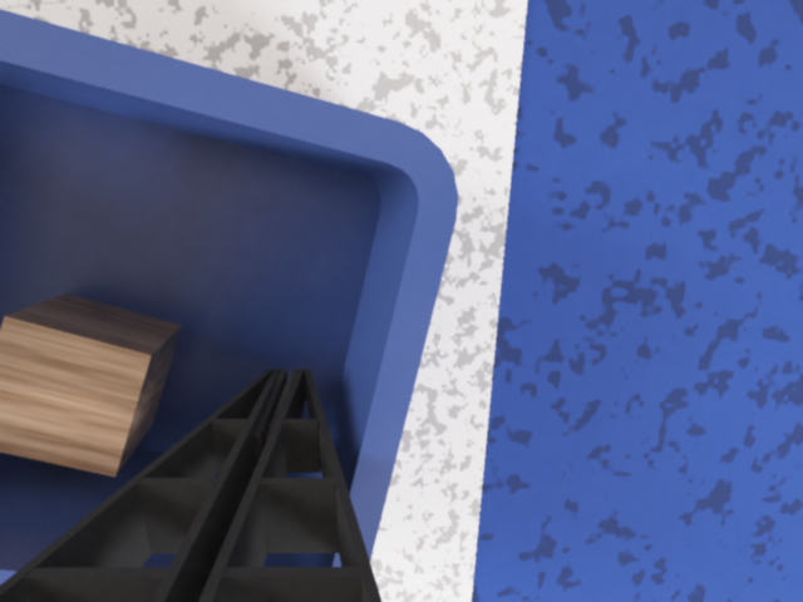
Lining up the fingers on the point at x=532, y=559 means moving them 0.069 m right and 0.072 m down.
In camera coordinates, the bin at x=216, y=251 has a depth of 0.134 m.
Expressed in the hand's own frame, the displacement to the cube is 0.037 m left, 0.012 m up and 0.020 m back.
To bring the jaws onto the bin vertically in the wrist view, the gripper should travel 0.030 m up.
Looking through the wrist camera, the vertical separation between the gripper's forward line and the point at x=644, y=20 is 0.085 m up.
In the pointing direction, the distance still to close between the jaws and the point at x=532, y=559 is 0.014 m.
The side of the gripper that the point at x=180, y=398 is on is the left.
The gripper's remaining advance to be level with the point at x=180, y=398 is 0.006 m.
